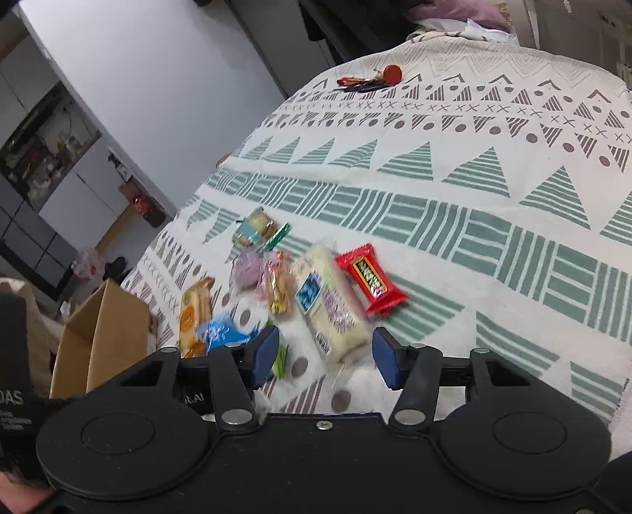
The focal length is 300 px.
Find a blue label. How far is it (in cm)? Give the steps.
Pixel: (308, 291)
Edge pixels: (300, 305), (319, 276)
Size in pixels = sqrt((319 - 300)^2 + (305 - 276)^2) = 35 px
Actual size ≈ 3.0 cm
Depth = focal length * actual size / size in pixels = 300 * 3.0 / 35 = 25.7 cm
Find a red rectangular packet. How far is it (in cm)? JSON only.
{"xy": [358, 263], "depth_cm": 24.4}
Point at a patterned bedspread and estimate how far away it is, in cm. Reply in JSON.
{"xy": [484, 175], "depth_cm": 25.3}
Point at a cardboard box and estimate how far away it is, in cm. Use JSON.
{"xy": [104, 338], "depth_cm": 26.0}
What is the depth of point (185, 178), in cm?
137.8
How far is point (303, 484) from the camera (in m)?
0.039
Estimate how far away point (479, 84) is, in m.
0.359
